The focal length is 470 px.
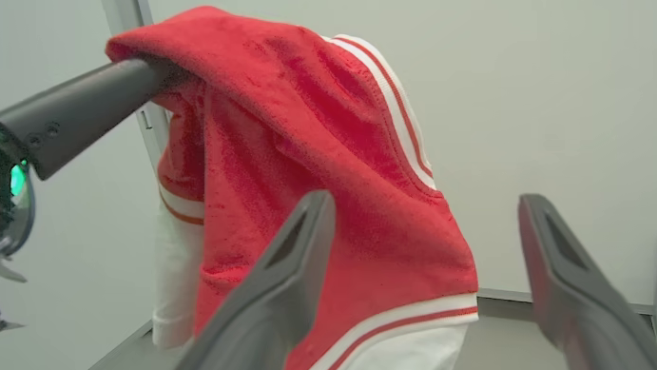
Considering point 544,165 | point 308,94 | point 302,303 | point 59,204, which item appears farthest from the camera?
point 59,204

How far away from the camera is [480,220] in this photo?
0.817 metres

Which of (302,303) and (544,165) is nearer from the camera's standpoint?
(302,303)

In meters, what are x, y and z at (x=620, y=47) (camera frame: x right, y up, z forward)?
(0.423, 0.201, 0.614)

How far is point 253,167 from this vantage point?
0.684 feet

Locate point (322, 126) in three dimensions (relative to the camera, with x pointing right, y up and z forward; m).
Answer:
(-0.002, 0.026, 0.207)

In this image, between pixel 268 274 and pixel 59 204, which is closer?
pixel 268 274

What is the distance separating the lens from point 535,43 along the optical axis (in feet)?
2.187

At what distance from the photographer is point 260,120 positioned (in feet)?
0.660

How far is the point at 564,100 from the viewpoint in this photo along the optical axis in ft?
2.221

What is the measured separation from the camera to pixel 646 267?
706mm

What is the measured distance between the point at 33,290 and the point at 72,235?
9.7cm

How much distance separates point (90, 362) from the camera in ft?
2.882

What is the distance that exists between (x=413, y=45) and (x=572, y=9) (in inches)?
9.98

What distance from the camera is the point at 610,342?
0.066m

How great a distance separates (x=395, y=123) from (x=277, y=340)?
0.145 m

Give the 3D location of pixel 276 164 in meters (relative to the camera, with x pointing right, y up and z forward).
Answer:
(-0.022, 0.009, 0.208)

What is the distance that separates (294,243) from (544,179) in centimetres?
73.4

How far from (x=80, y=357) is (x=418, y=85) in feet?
2.397

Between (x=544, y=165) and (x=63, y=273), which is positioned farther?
(x=63, y=273)

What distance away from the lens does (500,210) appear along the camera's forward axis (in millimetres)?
792

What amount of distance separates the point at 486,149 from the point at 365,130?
60.9 cm

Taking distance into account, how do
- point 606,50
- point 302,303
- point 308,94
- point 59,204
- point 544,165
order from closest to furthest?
point 302,303, point 308,94, point 606,50, point 544,165, point 59,204
